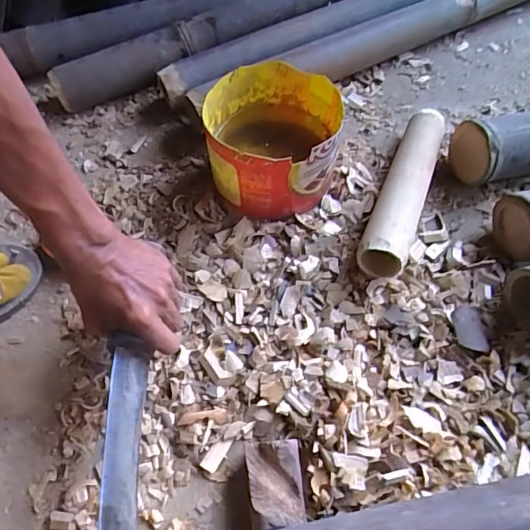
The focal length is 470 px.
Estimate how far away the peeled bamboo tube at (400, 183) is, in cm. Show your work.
Edges: (435, 110), (373, 277)
Actual size ≈ 20.0 cm
Size in the image = √((435 − 373)² + (277 − 110)²) = 178 px
Depth = focal length × actual size ÷ size in the image = 470 × 20.0 ÷ 178 = 52.8 cm
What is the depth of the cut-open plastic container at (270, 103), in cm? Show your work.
Edges: (272, 60), (272, 219)
Actual size ≈ 18.1 cm
Size in the image = 219 − 60 = 159 px
Depth = focal length × actual size ÷ size in the image = 470 × 18.1 ÷ 159 = 53.5 cm
